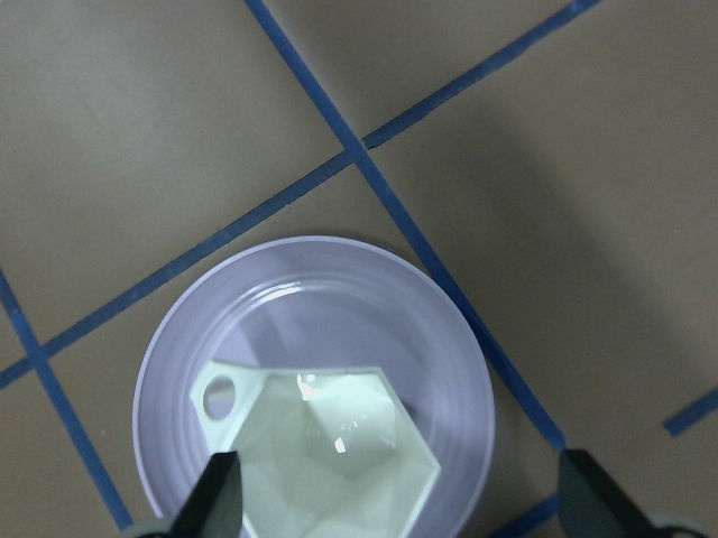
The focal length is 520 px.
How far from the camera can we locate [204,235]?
0.326 metres

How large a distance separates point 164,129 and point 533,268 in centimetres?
24.9

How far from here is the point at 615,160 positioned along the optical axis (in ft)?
1.035

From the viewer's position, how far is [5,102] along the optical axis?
0.346m

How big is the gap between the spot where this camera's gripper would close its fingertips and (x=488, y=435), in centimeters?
13.0

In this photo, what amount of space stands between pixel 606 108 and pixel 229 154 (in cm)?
23.7

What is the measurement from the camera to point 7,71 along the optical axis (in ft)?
1.146

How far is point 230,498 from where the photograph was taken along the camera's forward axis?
13.3 cm

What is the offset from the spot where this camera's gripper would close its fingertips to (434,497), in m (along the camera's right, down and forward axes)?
(0.027, 0.068, 0.125)

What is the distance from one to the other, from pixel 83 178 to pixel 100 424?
0.156 metres

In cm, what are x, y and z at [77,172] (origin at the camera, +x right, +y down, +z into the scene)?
(-18.5, -6.2, 33.6)

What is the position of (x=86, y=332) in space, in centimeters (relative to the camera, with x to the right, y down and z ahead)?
(-17.3, 4.0, 32.3)

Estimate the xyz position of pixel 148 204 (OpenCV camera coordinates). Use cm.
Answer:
(-13.7, -4.1, 33.0)

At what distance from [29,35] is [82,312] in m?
0.195

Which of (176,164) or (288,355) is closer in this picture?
(288,355)

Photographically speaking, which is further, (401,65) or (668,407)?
(401,65)

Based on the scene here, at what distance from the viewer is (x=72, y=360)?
0.322m

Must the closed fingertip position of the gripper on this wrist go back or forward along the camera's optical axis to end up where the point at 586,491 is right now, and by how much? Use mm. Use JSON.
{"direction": "back", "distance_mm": 33}

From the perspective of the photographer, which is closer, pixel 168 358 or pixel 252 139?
pixel 168 358

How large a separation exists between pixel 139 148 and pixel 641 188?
314 millimetres

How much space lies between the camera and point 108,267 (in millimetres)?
327

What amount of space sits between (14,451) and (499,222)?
32.8cm

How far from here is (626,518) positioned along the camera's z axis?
11.1 cm

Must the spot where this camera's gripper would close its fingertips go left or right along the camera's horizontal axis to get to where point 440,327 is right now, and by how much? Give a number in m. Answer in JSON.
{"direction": "right", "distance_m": 0.031}

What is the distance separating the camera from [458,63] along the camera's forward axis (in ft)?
1.076
